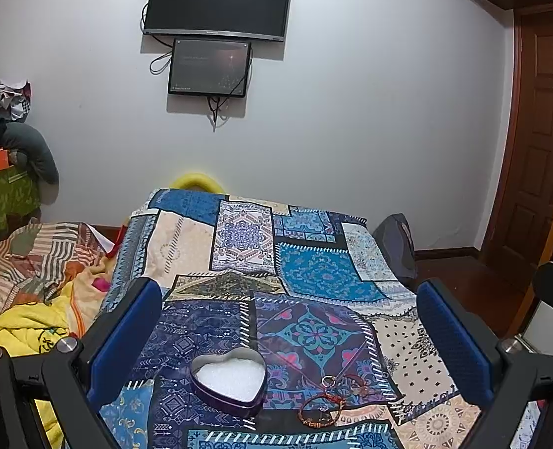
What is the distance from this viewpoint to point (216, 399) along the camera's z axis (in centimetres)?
31.4

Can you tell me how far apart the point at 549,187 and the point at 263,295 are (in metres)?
1.933

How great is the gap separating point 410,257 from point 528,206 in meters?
0.954

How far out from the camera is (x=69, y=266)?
83.8cm

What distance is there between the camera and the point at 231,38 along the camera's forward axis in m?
1.290

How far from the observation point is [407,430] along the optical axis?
0.964ft

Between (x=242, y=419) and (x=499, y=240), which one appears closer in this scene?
(x=242, y=419)

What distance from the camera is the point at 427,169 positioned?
1775mm

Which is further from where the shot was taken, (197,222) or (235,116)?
(235,116)

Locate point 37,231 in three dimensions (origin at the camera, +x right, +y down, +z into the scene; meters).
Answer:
(-0.932, 0.056, 0.917)

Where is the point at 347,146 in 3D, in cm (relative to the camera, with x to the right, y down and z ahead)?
(39.8, -43.6, 164.2)

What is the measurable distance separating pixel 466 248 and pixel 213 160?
1.996 m

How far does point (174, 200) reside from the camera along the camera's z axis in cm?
88.3

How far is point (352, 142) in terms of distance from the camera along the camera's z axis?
1.638 m

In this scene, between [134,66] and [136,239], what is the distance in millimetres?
1107

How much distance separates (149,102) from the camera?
1.395 metres

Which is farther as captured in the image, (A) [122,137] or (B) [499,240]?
(B) [499,240]
